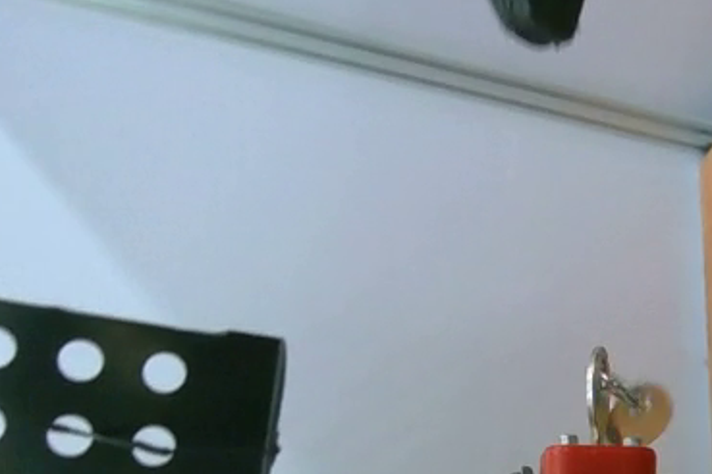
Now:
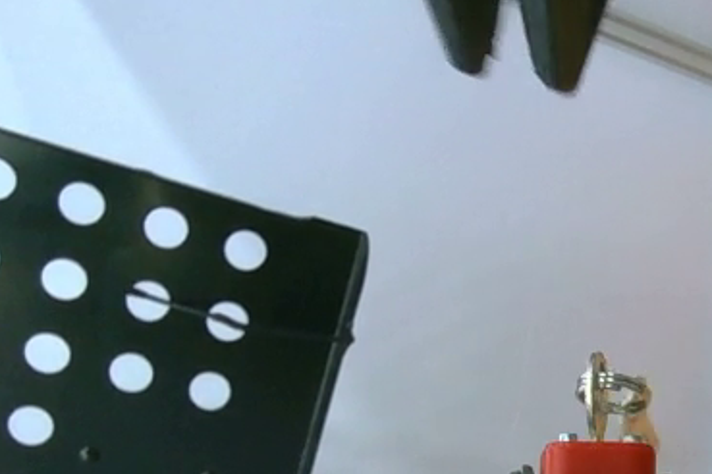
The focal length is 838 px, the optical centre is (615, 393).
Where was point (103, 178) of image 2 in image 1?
[12, 319]
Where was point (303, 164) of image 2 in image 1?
[250, 274]
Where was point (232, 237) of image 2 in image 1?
[150, 361]
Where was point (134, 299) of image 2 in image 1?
[55, 435]
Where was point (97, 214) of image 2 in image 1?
[9, 356]
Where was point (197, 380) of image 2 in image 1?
out of view
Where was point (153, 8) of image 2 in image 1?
[89, 142]
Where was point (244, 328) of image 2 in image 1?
[171, 451]
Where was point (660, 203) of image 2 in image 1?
[613, 265]
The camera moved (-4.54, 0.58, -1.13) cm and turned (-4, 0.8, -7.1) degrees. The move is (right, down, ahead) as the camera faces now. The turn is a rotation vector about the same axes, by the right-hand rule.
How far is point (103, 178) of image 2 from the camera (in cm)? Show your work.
Same point in image 1: (12, 319)
Lens distortion: too large to triangulate
Estimated depth ~ 45.0 cm
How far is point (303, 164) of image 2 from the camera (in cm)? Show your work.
Same point in image 1: (250, 274)
Lens distortion: small
Without the rotation = (250, 274) rotated by (4, -0.8, 7.1) degrees = (252, 167)
Shift in x = 252 - 303 = -51 px
Pixels from centre = 252 - 615 = -363 px
Depth = (focal length * move right - pixels from centre * move ahead) / shift = (838 * (-4.54) - (-363) * (-1.13)) / (-51) = (-3804.52 - 410.19) / (-51) = -4214.71 / (-51) = 82.6 cm
